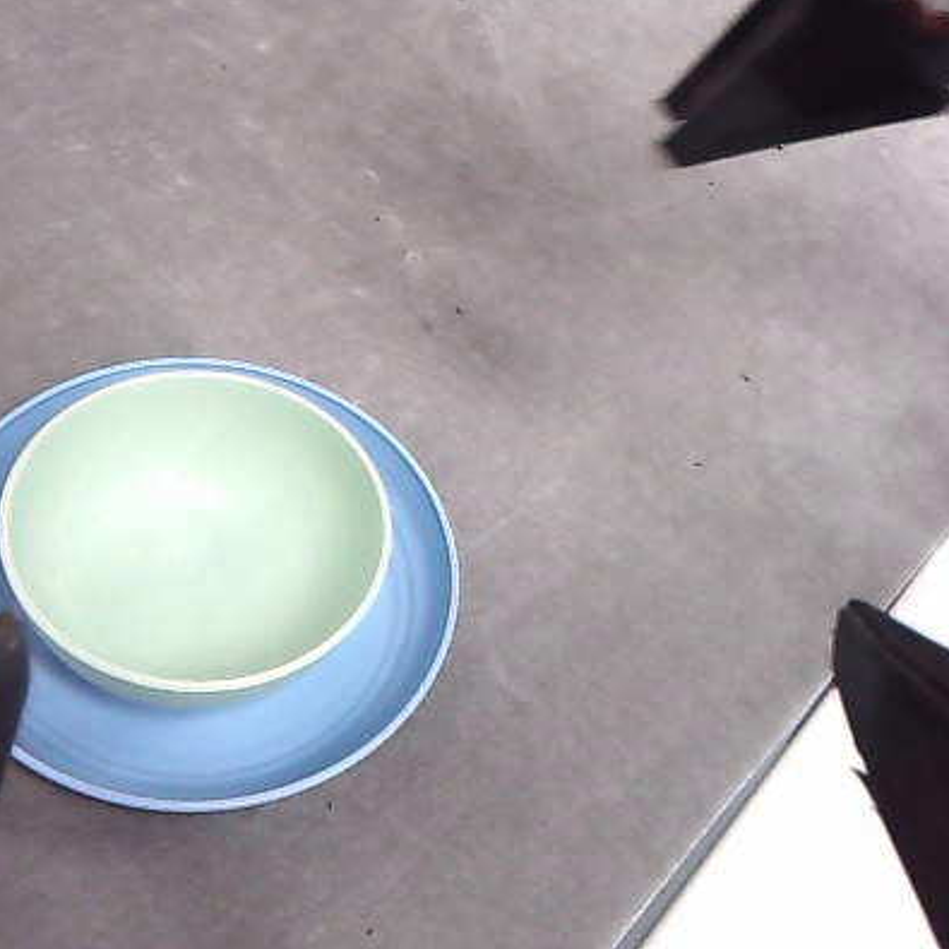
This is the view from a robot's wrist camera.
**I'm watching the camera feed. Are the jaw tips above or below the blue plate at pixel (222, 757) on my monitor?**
above

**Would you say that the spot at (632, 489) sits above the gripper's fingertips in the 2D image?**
yes

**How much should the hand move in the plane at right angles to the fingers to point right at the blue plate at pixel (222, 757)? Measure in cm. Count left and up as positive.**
7.6, -18.9

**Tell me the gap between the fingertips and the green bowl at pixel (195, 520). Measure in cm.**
34.3

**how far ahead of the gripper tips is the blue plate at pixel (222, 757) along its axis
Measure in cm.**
20.8

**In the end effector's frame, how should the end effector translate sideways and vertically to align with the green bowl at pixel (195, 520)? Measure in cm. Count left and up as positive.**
10.0, -14.2

